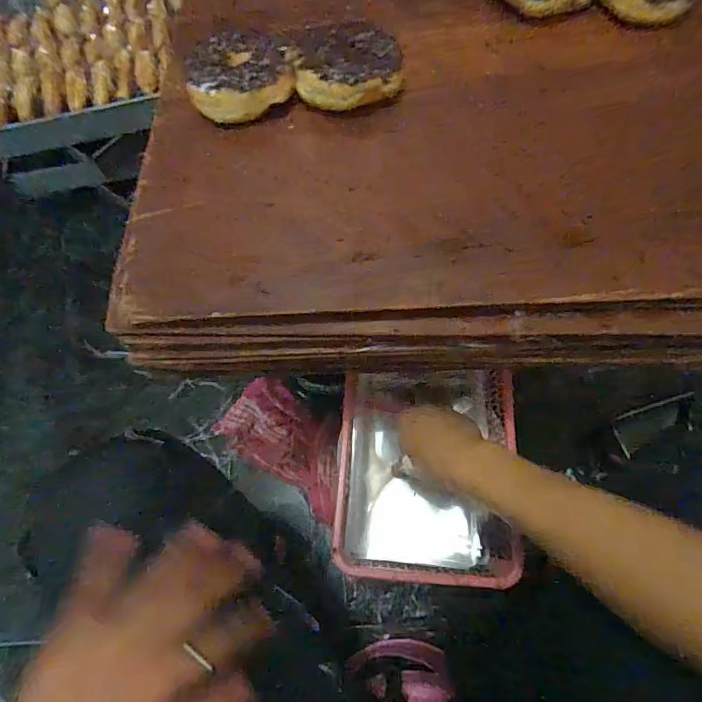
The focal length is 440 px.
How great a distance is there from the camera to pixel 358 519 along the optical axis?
50.3cm

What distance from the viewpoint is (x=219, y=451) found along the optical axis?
769 mm

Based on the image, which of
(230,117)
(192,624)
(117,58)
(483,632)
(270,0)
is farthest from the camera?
(117,58)

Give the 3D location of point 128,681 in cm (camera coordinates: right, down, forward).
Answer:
(-14.8, 22.0, 29.0)

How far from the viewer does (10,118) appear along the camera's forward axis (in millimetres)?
782

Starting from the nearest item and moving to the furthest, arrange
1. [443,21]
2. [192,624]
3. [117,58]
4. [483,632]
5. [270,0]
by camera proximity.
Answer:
[192,624] < [443,21] < [270,0] < [483,632] < [117,58]

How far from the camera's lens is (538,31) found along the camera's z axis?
43.1 centimetres

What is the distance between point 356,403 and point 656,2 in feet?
1.665

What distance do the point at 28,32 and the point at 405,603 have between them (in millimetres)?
1192

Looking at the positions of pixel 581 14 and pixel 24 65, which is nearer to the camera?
pixel 581 14

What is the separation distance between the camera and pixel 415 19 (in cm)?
45.2

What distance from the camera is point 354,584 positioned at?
657 mm

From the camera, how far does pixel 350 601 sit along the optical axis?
647 millimetres

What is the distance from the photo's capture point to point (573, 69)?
413 millimetres

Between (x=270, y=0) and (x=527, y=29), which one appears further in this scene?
(x=270, y=0)

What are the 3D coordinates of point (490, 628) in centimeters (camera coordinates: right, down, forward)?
(19.4, 38.7, 60.8)

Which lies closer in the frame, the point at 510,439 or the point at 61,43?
the point at 510,439

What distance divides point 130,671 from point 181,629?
39 mm

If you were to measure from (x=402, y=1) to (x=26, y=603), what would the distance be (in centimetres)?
60.7

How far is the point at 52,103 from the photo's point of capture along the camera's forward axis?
78.1 cm

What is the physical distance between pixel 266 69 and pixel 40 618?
44.8 centimetres

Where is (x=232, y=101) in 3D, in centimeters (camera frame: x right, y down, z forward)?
(-10.7, -22.3, 39.6)

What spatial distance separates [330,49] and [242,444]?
0.594 meters
